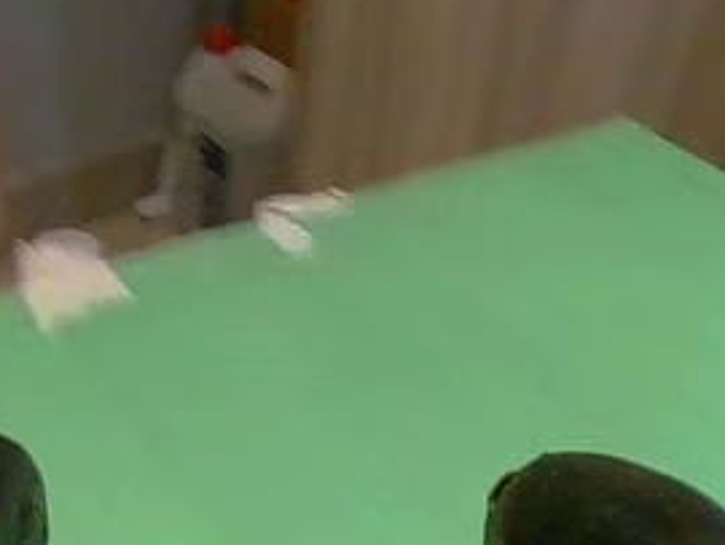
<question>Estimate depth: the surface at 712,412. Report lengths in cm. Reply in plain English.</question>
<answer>Looks like 46.2 cm.</answer>
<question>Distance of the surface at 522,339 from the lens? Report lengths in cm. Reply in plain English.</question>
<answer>Maybe 48.8 cm.</answer>
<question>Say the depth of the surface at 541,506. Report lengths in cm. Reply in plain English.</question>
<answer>The camera is 9.6 cm from the surface at 541,506.</answer>
